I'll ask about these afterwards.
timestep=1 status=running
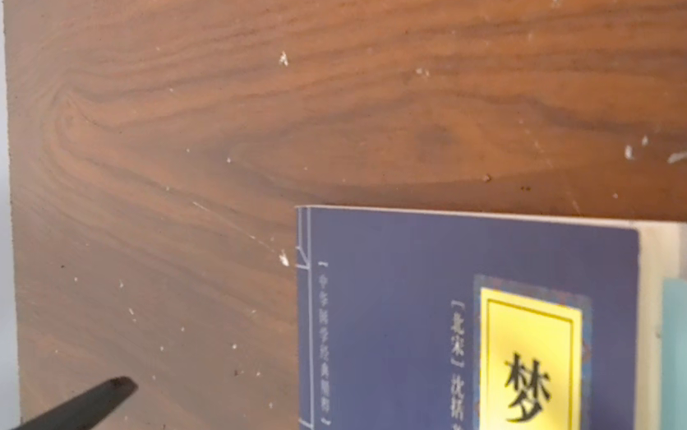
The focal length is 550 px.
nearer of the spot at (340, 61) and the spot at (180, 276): The spot at (340, 61)
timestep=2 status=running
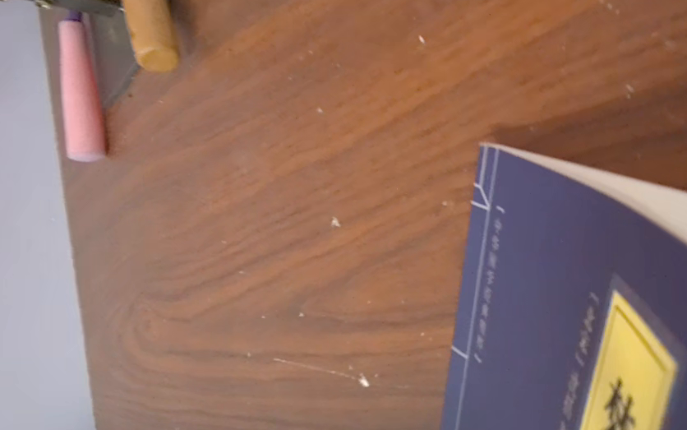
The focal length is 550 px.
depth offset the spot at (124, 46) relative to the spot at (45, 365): -17.4 cm
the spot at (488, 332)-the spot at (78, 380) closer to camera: The spot at (488, 332)
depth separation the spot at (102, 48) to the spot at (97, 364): 9.7 cm
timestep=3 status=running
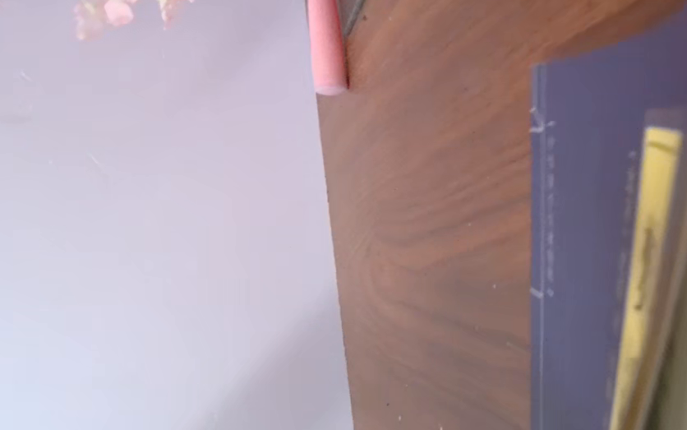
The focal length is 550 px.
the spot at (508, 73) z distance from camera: 18.8 cm
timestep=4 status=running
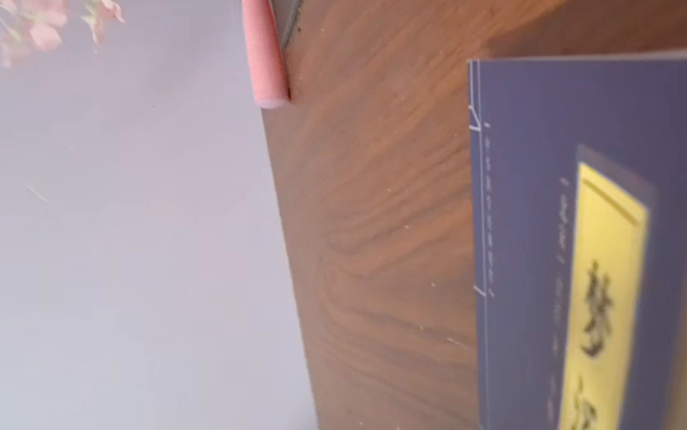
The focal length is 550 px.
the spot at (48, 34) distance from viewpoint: 55.6 cm
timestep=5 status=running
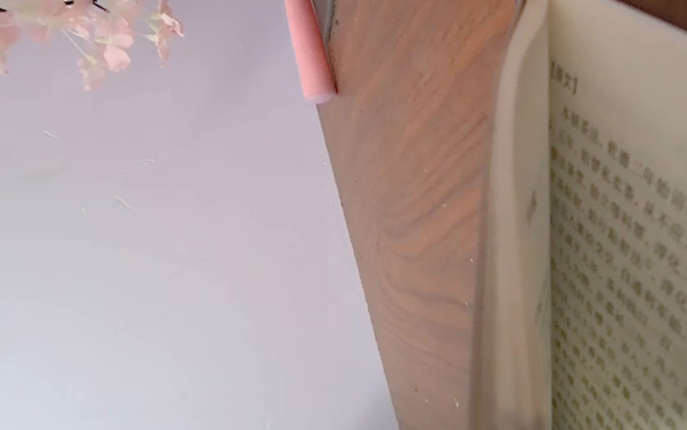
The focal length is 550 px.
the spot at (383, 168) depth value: 34.8 cm
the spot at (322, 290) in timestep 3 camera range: 59.8 cm
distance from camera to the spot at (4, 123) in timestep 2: 63.4 cm
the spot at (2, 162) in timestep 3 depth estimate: 55.5 cm
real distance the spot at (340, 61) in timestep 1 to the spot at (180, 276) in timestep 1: 14.8 cm
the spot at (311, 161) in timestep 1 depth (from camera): 19.3 cm
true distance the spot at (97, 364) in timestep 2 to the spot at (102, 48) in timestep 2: 27.4 cm
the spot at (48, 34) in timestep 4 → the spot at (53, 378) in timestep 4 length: 28.1 cm
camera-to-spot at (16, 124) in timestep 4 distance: 55.9 cm
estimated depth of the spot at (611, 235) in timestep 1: 10.4 cm
